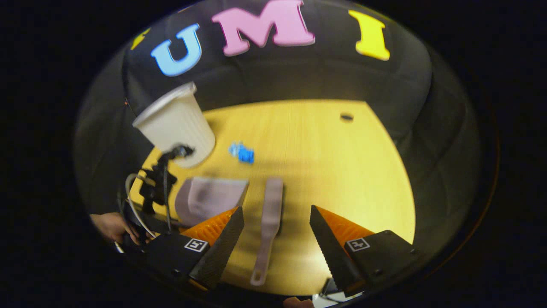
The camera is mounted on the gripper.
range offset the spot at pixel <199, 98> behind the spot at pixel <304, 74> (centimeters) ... 10.2
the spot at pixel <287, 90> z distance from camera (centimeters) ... 54.9
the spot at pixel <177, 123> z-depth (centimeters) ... 30.3
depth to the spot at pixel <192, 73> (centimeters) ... 42.8
